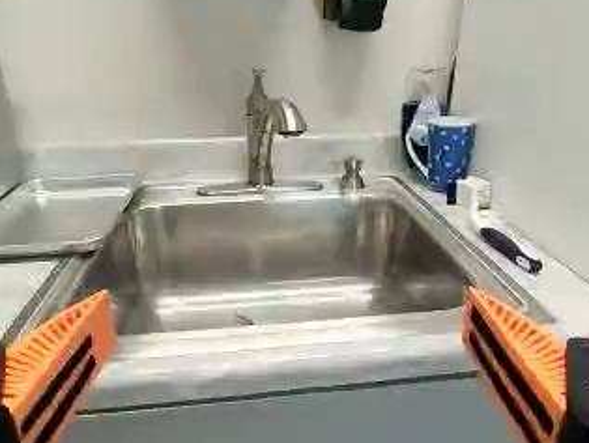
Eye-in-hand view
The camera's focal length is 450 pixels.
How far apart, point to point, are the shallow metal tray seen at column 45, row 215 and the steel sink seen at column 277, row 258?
43.9 centimetres
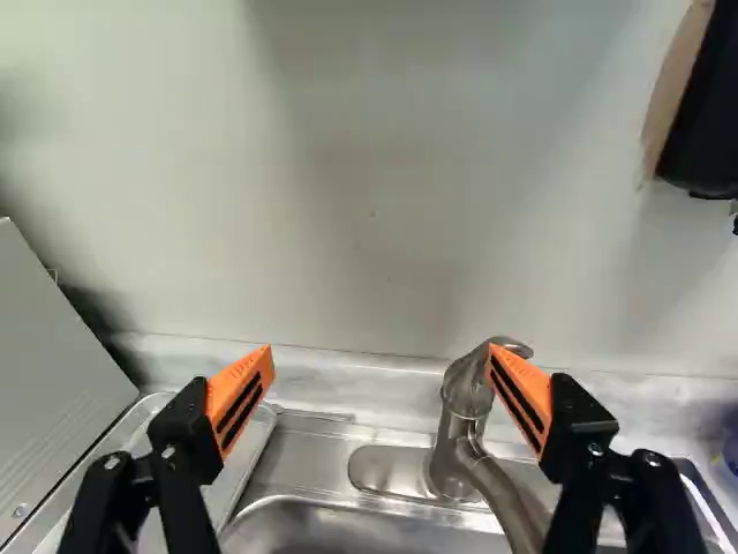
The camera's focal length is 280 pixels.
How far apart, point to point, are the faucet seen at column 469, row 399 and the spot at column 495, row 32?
28.8 centimetres
